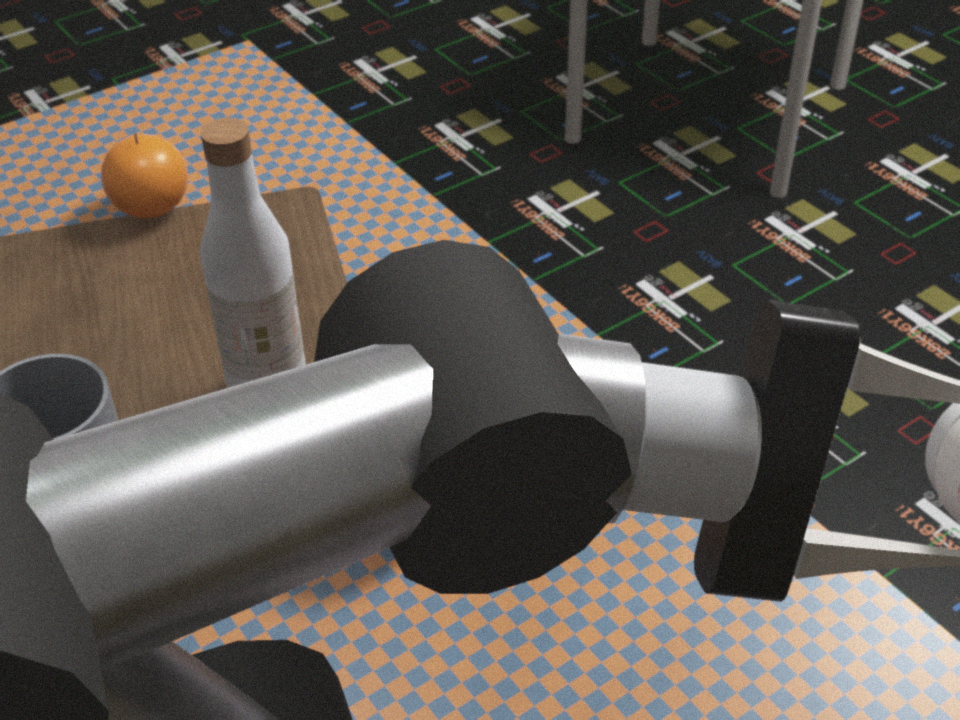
Prompt: Need the closer of point (571,80) and point (65,399) to the camera.
Response: point (65,399)

Prompt: Is the bottle seen at (246,264) further away from the camera than point (710,324)? Write 1 for yes and 0 for no.
Response: 0

Prompt: Give the 3D distance separating point (571,80) and the bottle seen at (246,264). I need it in centimetres. Leave out the unit.
Response: 149

Prompt: ok so point (875,327) and point (89,681), which one is further away from the camera in this shot
Response: point (875,327)

Prompt: Is point (826,476) set back farther from the camera than point (61,110)? Write 1 for yes and 0 for no.
Response: 1

Prompt: What's the as-the-crow-flies distance from point (710,324) to point (826,476), in centimetres? Leave out the unit.
Response: 33

